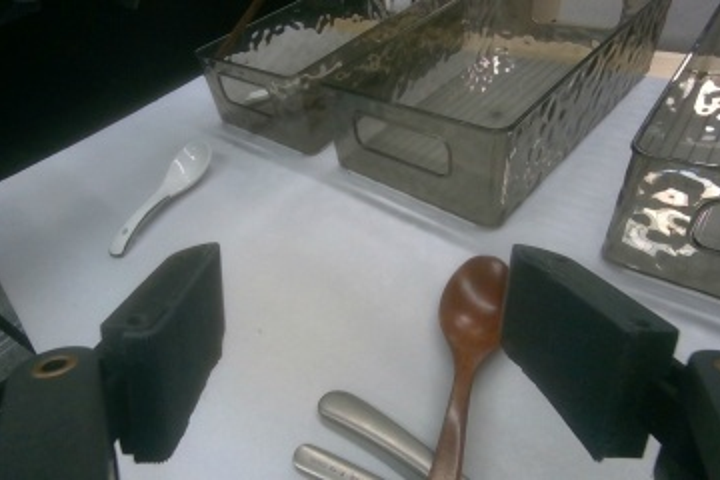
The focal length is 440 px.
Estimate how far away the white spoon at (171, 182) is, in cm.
39.6
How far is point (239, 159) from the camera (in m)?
0.42
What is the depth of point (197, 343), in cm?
8.0
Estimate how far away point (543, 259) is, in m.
0.09
